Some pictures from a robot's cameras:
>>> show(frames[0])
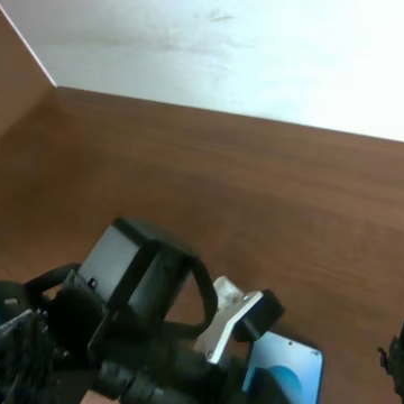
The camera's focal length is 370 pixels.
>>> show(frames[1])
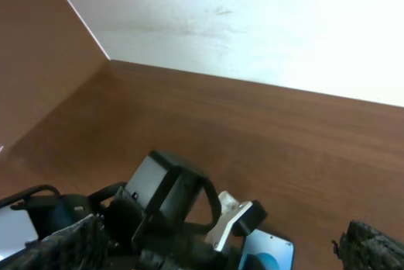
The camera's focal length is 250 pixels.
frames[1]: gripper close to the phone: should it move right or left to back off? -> left
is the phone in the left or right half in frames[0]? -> right
